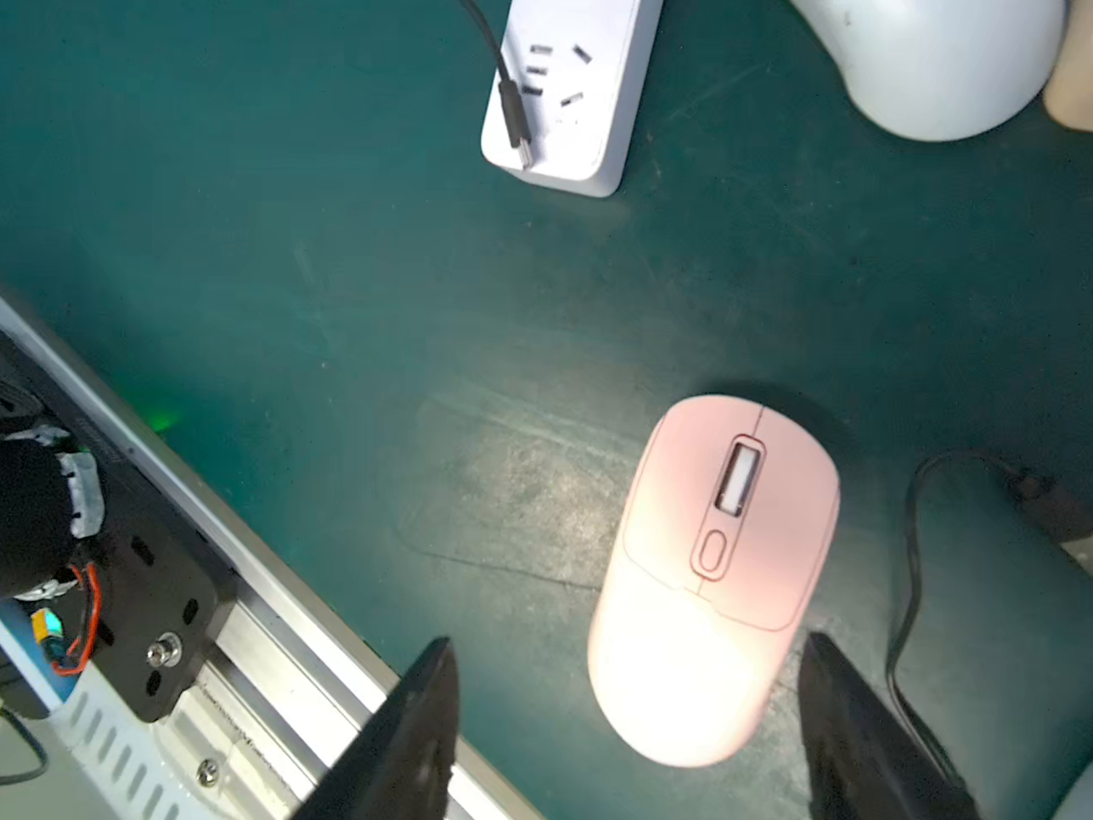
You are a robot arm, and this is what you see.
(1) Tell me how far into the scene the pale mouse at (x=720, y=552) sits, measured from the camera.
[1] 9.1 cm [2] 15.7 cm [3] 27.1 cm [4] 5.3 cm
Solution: [2] 15.7 cm
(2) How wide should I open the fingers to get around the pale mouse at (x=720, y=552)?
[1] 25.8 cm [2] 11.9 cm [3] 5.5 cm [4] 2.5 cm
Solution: [3] 5.5 cm
